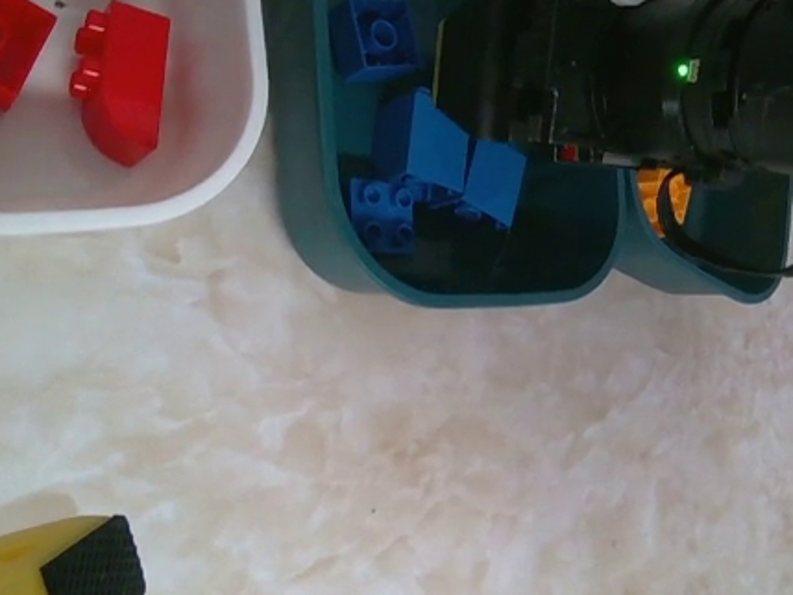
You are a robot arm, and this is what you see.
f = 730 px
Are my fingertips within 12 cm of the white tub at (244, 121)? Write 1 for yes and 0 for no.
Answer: 0
